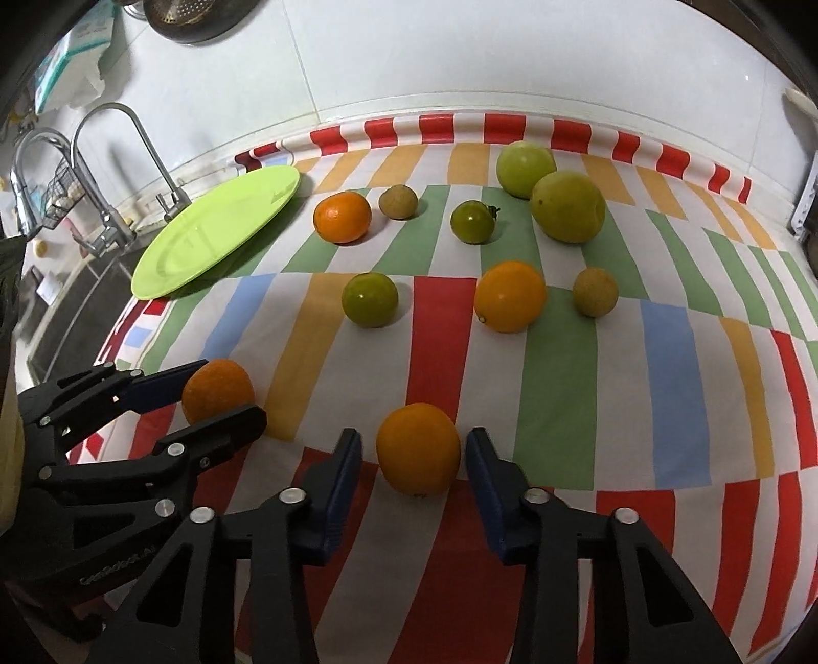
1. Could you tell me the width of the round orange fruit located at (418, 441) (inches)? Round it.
1 inch
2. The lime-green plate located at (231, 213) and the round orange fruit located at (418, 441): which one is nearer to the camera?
The round orange fruit
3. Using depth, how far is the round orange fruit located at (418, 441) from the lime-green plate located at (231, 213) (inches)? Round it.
13 inches
